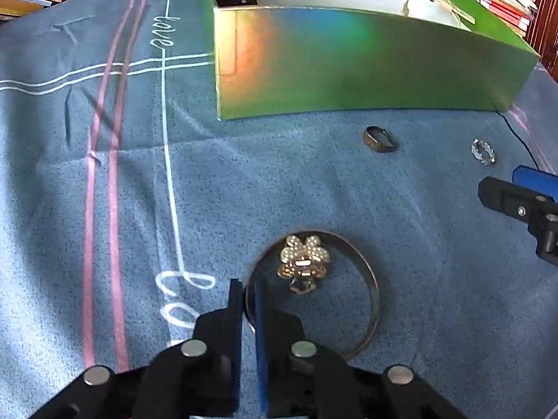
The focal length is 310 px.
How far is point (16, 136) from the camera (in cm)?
17.1
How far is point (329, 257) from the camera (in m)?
0.139
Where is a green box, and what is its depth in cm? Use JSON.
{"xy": [280, 59], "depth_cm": 14.7}
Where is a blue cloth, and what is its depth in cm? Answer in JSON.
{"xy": [12, 256], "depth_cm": 12.9}
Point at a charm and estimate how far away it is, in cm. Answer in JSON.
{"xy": [305, 261], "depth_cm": 12.6}
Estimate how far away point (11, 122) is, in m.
0.177
